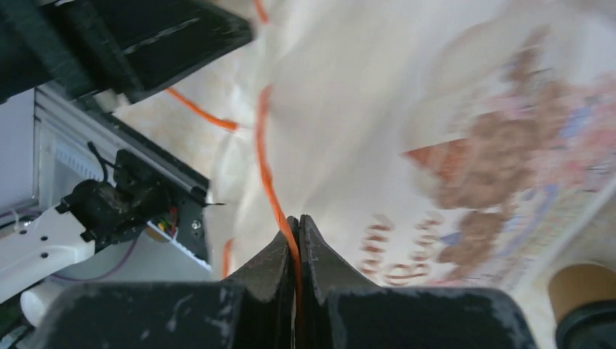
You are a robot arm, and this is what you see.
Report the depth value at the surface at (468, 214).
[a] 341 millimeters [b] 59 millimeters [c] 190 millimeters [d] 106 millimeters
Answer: a
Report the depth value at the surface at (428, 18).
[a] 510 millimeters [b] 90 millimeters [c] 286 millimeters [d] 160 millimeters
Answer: c
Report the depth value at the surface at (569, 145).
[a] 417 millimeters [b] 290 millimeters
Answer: b
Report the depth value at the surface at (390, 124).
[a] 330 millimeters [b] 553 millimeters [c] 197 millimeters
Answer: a
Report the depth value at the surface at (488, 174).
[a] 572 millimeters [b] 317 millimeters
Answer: b
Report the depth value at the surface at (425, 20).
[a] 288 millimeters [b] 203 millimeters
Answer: a
